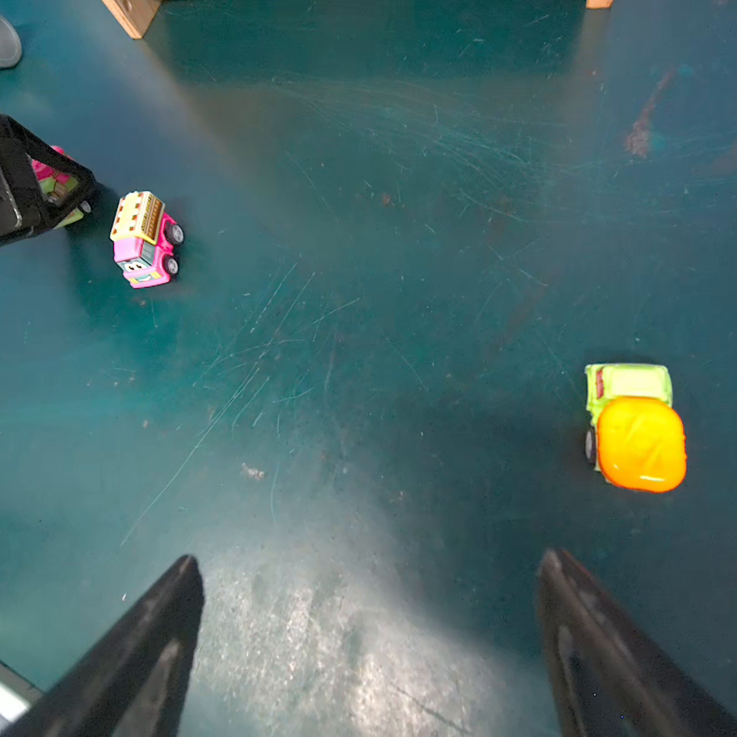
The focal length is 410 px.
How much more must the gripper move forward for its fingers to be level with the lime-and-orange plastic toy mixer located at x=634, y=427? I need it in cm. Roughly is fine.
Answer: Roughly 5 centimeters.
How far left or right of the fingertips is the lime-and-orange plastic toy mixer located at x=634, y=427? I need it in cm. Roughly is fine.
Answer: Estimate: 10 centimeters right.
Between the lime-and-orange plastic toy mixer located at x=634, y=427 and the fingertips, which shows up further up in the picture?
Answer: The lime-and-orange plastic toy mixer located at x=634, y=427 is further up in the picture.
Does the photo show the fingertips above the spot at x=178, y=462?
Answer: No.
